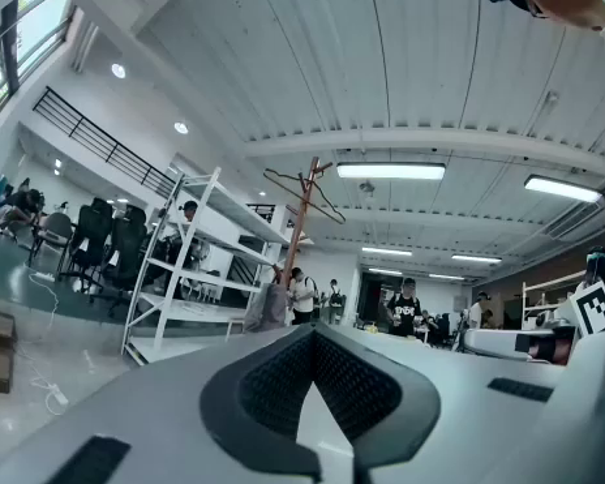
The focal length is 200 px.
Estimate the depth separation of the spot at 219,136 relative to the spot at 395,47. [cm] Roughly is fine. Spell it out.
One hundred twenty-six centimetres.
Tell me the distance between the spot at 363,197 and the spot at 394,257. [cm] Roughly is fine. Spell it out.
Two hundred fifteen centimetres.
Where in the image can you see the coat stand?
300,217
